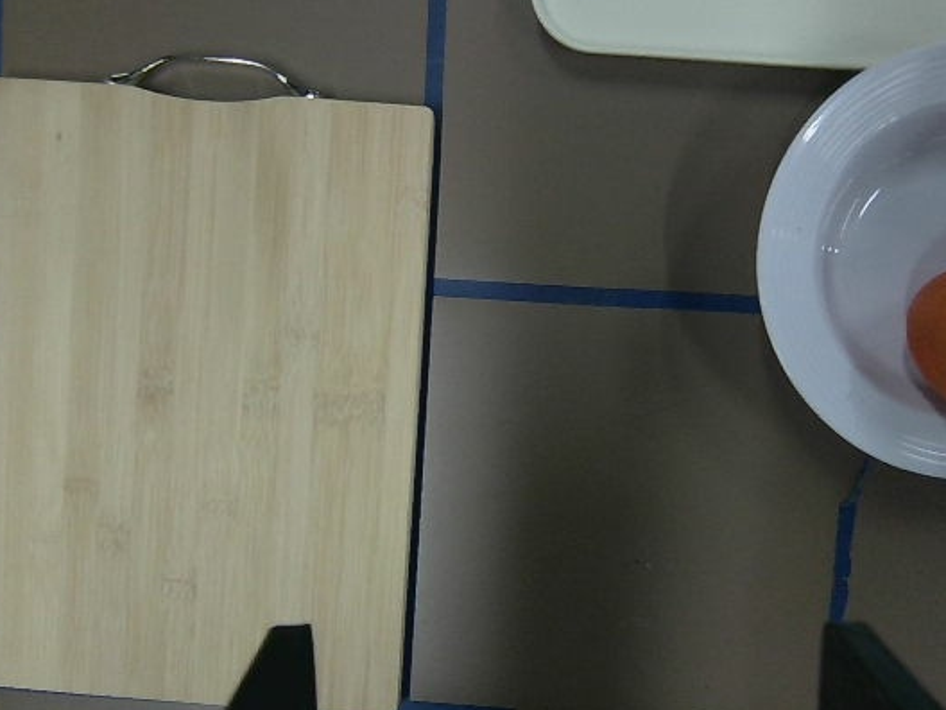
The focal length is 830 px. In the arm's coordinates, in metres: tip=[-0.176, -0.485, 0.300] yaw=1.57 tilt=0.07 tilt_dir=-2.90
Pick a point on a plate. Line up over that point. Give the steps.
Plate: at (927, 169)
Spot straight below the gripper: (528, 433)
Gap right in the picture ≈ 0.215 m
Gap up in the picture ≈ 0.141 m
Picture right, in the arm's axes = (cos(yaw), sin(yaw)) = (cos(1.57), sin(1.57)) = (0.001, 1.000)
Picture up, in the arm's axes = (-sin(yaw), cos(yaw)) = (-1.000, 0.001)
Move = gap right × picture right + gap up × picture up = 0.215 × (0.001, 1.000) + 0.141 × (-1.000, 0.001) = (-0.141, 0.215) m
New position = tip + move = (-0.176, -0.485) + (-0.141, 0.215) = (-0.317, -0.270) m
Length of the move = √((-0.141)² + 0.215²) = 0.257 m
Lined up to begin with (within 0.02 m)? 0.257 ≥ 0.02, so no
